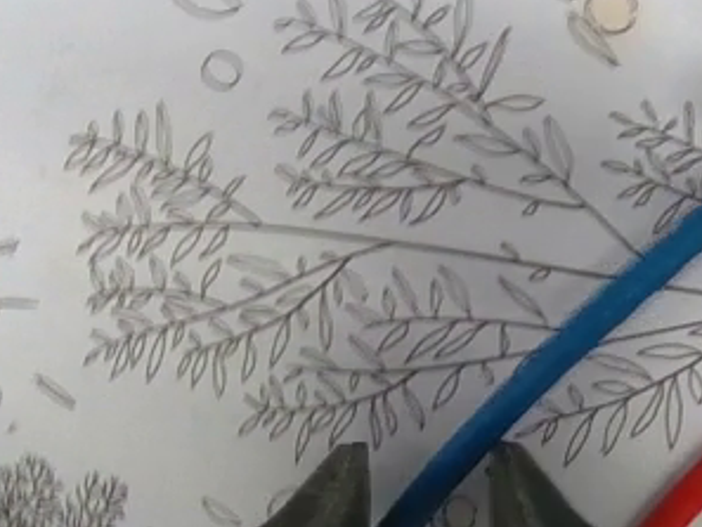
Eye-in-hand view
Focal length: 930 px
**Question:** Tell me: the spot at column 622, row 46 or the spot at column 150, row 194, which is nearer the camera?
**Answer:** The spot at column 622, row 46.

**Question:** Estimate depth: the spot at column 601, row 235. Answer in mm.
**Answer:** 142 millimeters.

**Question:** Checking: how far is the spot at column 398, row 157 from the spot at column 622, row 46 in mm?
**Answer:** 38 millimeters.

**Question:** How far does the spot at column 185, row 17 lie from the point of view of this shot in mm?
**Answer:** 157 millimeters.

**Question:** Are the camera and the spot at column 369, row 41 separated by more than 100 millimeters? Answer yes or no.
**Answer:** Yes.

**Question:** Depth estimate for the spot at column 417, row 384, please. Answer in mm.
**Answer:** 152 millimeters.

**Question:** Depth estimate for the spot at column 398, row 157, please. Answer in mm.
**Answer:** 150 millimeters.

